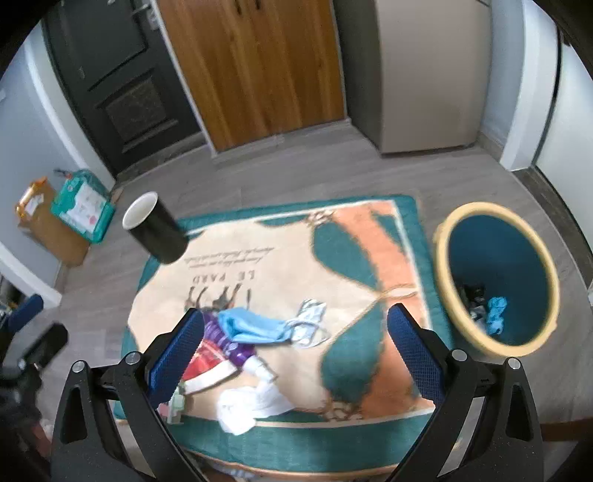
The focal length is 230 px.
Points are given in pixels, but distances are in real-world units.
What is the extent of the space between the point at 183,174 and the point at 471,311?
1.277 meters

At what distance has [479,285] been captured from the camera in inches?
14.24

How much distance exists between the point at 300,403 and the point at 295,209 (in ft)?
0.998

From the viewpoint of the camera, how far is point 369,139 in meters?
0.897

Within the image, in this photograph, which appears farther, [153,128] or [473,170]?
[153,128]

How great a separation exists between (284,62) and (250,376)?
0.923 metres

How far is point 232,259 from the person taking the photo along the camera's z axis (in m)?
0.362

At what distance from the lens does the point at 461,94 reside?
1.871 ft

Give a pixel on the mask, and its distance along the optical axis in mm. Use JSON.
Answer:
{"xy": [256, 327], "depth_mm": 247}

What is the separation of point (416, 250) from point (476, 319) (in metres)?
0.273

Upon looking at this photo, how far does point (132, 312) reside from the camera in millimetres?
328

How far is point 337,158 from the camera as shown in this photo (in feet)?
2.797

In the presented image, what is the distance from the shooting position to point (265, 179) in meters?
0.854

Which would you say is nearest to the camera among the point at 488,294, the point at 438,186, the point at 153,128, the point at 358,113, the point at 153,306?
the point at 153,306

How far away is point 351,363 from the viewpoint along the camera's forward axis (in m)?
0.238

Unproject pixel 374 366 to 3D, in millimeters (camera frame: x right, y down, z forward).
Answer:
(91, 142, 229)

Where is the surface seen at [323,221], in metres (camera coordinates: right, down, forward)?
(0.044, -0.038, 0.369)

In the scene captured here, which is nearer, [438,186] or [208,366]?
[208,366]
